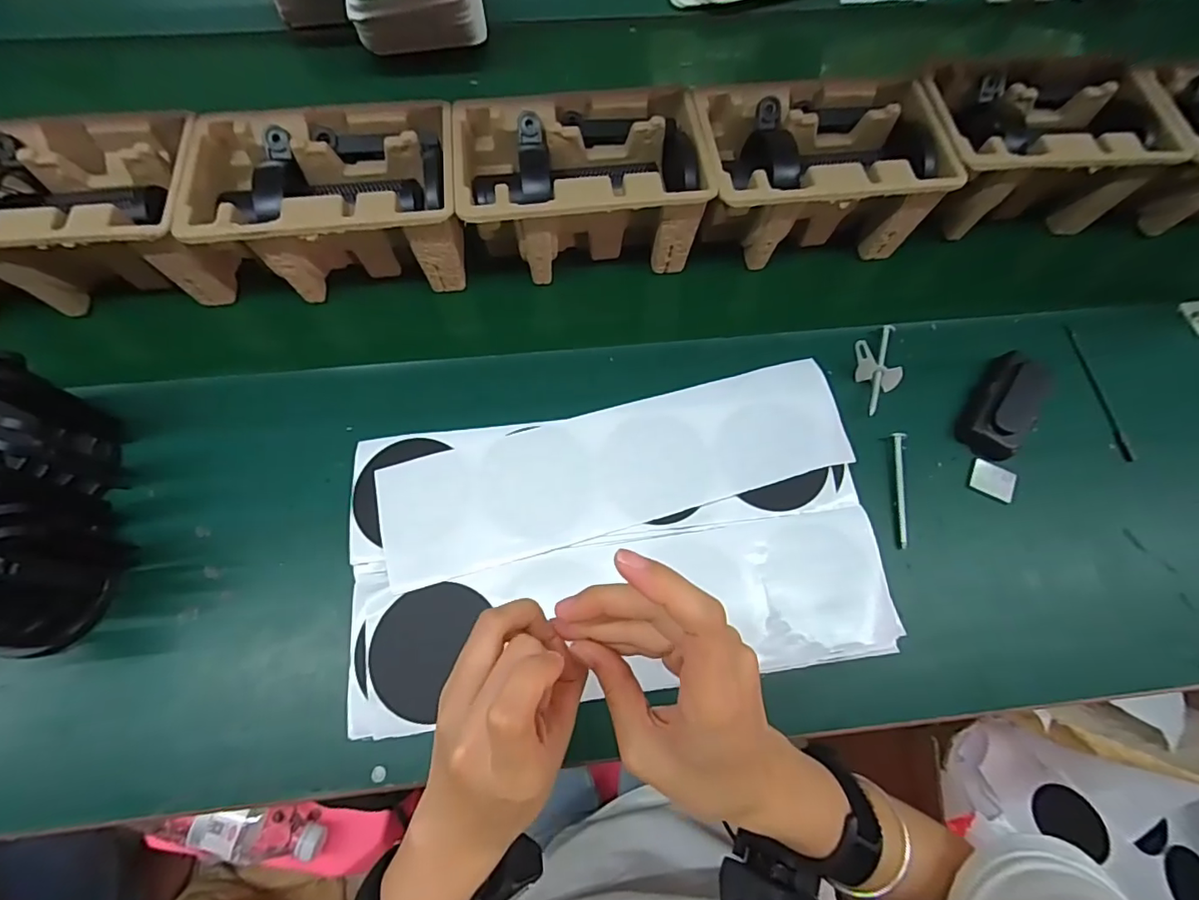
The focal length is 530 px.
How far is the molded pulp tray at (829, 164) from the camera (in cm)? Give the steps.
Edges: (716, 174), (966, 174)
Physical span: about 25.0 cm
Span in pixels = 966 - 716 = 250 px
Distance from the camera = focal length * physical span / span in pixels = 530 * 25.0 / 250 = 53.0 cm
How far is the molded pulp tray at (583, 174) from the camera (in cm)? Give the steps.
Edges: (454, 185), (715, 185)
Physical span: about 25.5 cm
Span in pixels = 715 - 454 = 261 px
Distance from the camera = focal length * physical span / span in pixels = 530 * 25.5 / 261 = 51.8 cm
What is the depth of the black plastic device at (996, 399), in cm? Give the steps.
Edges: (1029, 357), (976, 456)
Physical span: about 10.2 cm
Span in pixels = sqrt((1029 - 976)^2 + (456 - 357)^2) = 112 px
Distance from the camera = focal length * physical span / span in pixels = 530 * 10.2 / 112 = 48.3 cm
